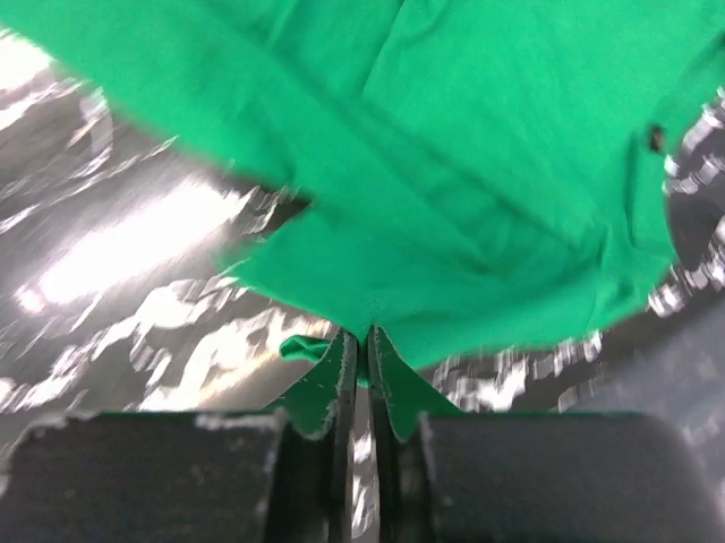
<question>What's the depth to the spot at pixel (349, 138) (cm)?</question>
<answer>24.5 cm</answer>
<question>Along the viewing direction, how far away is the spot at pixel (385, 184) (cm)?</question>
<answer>25.7 cm</answer>
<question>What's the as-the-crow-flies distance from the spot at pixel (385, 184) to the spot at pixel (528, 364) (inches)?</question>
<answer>7.2 in</answer>
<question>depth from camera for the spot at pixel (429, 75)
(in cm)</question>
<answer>25.0 cm</answer>
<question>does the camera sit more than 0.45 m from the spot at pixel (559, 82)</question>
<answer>nope</answer>
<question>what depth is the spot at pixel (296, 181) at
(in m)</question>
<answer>0.246 m</answer>
